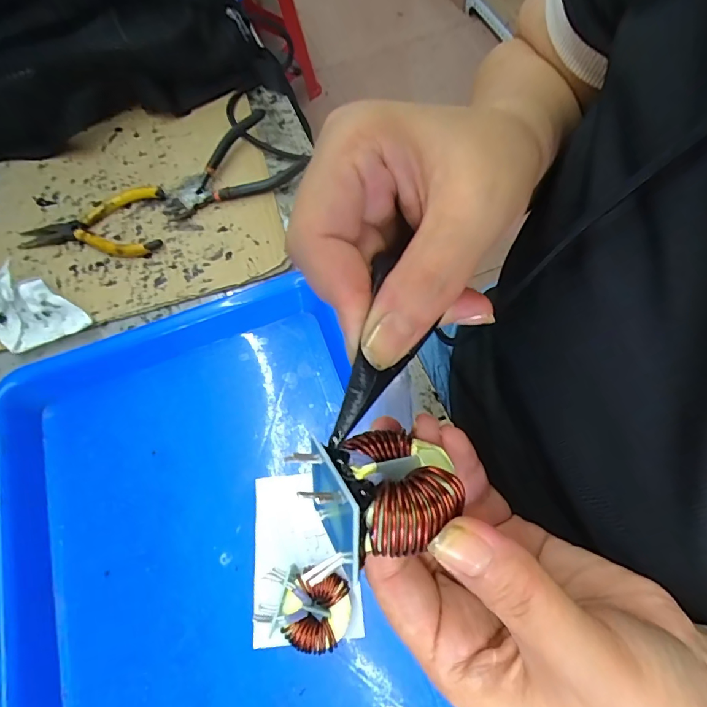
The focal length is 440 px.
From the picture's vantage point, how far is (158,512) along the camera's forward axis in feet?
0.94

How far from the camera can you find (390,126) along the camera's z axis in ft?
0.45

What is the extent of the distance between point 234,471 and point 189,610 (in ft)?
0.27

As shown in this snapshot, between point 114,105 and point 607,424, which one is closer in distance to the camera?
point 607,424

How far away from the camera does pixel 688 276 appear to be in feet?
0.53

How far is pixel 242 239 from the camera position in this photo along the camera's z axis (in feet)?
1.22

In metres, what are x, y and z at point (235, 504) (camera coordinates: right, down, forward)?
(-0.077, 0.099, 0.287)

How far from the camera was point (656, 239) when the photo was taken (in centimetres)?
16.9

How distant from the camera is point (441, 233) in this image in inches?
5.30

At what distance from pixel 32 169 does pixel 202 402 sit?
0.32m

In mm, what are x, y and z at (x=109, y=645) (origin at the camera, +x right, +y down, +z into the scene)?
(-144, 172, 259)

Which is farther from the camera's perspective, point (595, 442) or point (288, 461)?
point (288, 461)

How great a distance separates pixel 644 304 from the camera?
0.17 metres

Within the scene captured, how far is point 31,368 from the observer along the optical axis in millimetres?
309

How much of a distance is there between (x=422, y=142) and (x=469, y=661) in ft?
0.55

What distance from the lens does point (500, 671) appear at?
0.14 metres

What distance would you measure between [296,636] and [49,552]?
0.17 m

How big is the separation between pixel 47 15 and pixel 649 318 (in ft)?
1.72

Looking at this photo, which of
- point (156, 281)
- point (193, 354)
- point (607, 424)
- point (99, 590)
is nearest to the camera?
point (607, 424)

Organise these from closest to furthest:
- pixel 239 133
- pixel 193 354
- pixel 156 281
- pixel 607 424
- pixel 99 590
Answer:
pixel 607 424
pixel 99 590
pixel 193 354
pixel 156 281
pixel 239 133

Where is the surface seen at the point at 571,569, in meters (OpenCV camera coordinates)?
(0.083, 0.082, 0.167)

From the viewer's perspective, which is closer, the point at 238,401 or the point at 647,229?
the point at 647,229

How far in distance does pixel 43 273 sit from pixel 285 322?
222 mm
